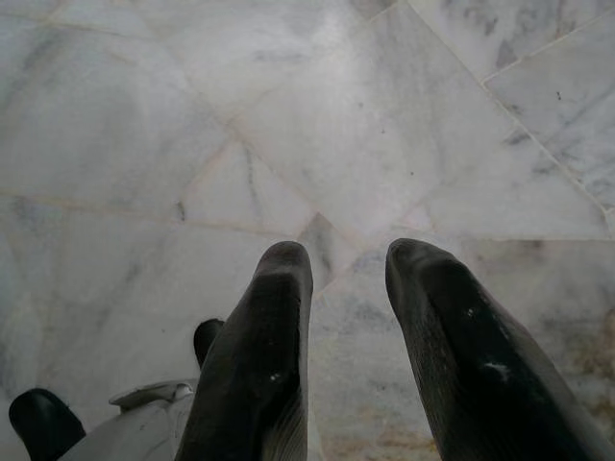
> Could you tell me how far apart the surface at x=345, y=243 and the surface at x=289, y=212 really are?
109 millimetres.
> Camera-to-surface at x=88, y=24 range?
681 millimetres.
> the depth at the surface at x=212, y=101?
680 millimetres.
